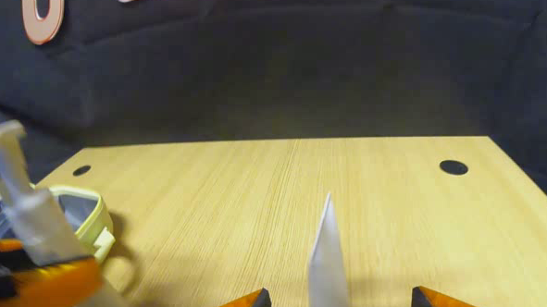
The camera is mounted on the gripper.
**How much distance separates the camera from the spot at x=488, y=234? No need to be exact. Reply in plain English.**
Its depth is about 0.30 metres.

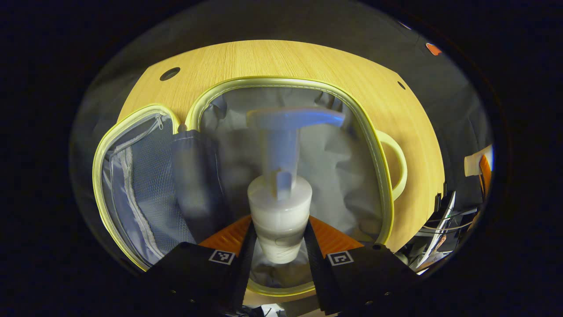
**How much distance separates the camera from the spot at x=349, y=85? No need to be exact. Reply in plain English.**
Its depth is about 0.29 metres.

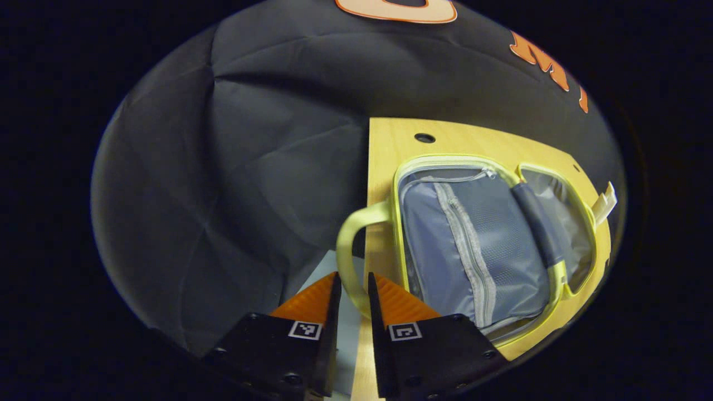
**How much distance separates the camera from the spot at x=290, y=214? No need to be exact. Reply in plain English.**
Its depth is about 0.65 metres.

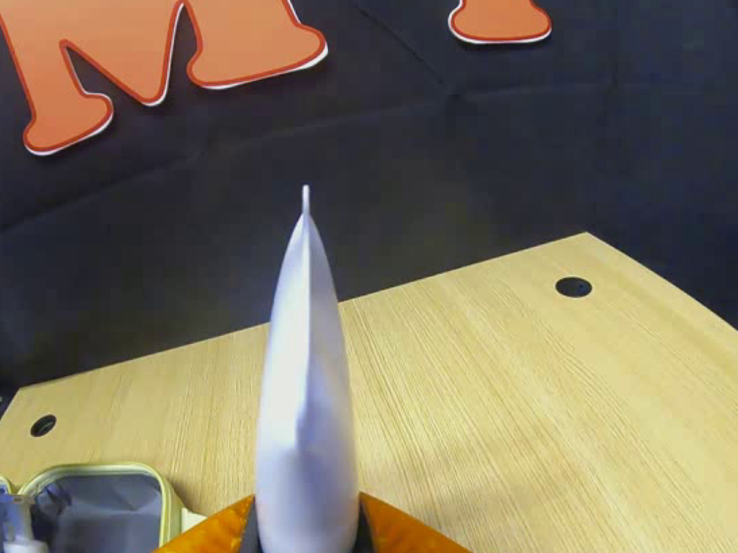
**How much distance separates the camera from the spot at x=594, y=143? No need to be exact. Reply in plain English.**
Its depth is about 0.60 metres.

